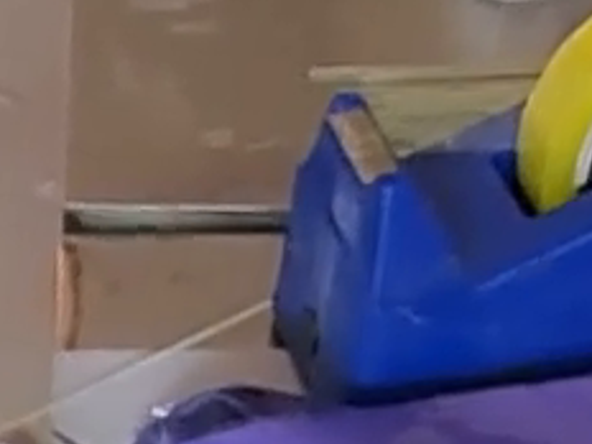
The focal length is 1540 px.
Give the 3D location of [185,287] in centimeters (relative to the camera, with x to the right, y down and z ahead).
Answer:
(-3.8, 2.2, 52.7)

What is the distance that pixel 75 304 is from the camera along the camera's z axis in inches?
19.74

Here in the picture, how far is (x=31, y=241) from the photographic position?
1206 mm

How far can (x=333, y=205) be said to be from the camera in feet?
1.446

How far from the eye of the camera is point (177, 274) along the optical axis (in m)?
0.531

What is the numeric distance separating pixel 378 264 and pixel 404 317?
0.067 feet

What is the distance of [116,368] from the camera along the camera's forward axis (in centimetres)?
48.3

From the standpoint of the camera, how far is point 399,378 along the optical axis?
44.0cm

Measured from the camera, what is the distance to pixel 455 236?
0.437 metres

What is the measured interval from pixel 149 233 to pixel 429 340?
0.138m

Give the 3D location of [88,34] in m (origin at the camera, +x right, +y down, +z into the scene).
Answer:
(-0.086, -0.077, 0.636)

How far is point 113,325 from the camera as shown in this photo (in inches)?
19.94

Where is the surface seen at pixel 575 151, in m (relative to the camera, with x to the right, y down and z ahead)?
(0.080, -0.020, 0.448)

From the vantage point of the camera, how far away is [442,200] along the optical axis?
43.3 cm

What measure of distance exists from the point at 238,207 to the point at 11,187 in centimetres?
71.2
